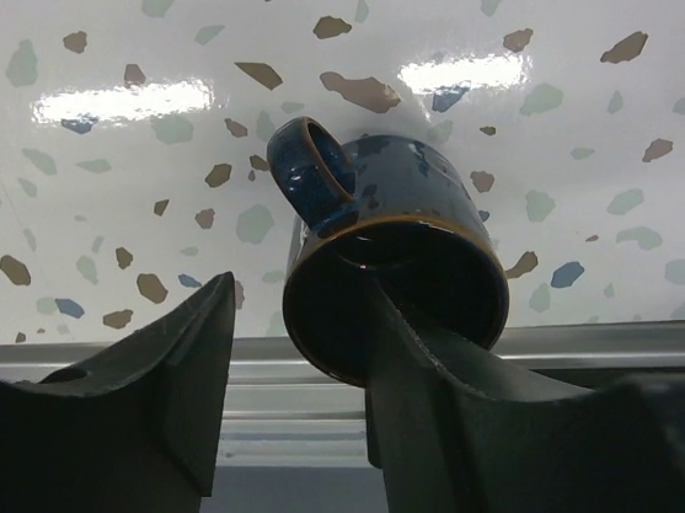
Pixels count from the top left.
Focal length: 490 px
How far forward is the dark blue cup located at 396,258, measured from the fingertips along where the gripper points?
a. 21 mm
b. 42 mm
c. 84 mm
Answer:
a. 21 mm
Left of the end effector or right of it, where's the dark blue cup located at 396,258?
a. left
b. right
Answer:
b. right
